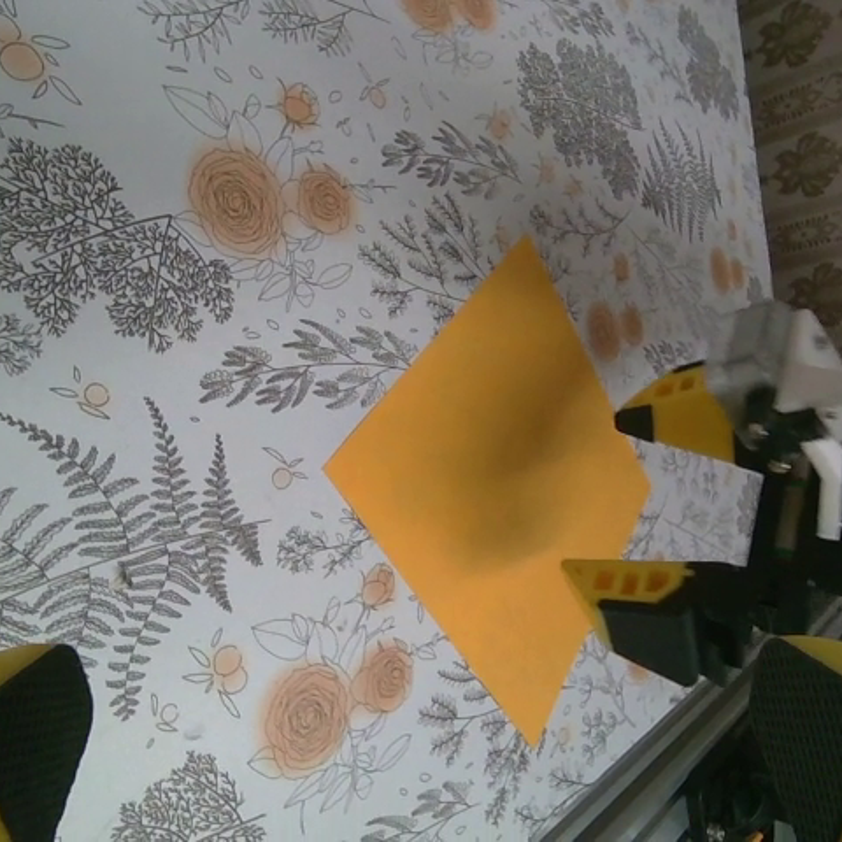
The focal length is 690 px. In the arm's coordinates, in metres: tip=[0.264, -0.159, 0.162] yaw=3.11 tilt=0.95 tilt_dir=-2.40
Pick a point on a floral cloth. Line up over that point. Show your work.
Floral cloth: pixel (155, 237)
Going straight down, the gripper lands at: (57, 599)
Offset right in the image ≈ 0.022 m
Offset up in the image ≈ 0.117 m
Image right, in the arm's axes = (cos(yaw), sin(yaw)) = (cos(3.11), sin(3.11)) = (-1.000, 0.032)
Image up, in the arm's axes = (-sin(yaw), cos(yaw)) = (-0.032, -1.000)
Move = offset right × image right + offset up × image up = 0.022 × (-1.000, 0.032) + 0.117 × (-0.032, -1.000) = (-0.026, -0.116) m
Target = tip + move = (0.264, -0.159) + (-0.026, -0.116) = (0.238, -0.275) m
Distance to move = √((-0.026)² + (-0.116)²) = 0.119 m
Lined up before moving (within 0.02 m)? 0.119 ≥ 0.02, so no
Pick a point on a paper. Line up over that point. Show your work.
Paper: pixel (490, 472)
Going straight down, the gripper lands at: (57, 599)
Offset right in the image ≈ 0.201 m
Offset up in the image ≈ 0.046 m
Image right, in the arm's axes = (cos(yaw), sin(yaw)) = (cos(3.11), sin(3.11)) = (-1.000, 0.032)
Image up, in the arm's axes = (-sin(yaw), cos(yaw)) = (-0.032, -1.000)
Move = offset right × image right + offset up × image up = 0.201 × (-1.000, 0.032) + 0.046 × (-0.032, -1.000) = (-0.202, -0.040) m
Target = tip + move = (0.264, -0.159) + (-0.202, -0.040) = (0.062, -0.199) m
Distance to move = √((-0.202)² + (-0.040)²) = 0.206 m
Lined up before moving (within 0.02 m)? 0.206 ≥ 0.02, so no
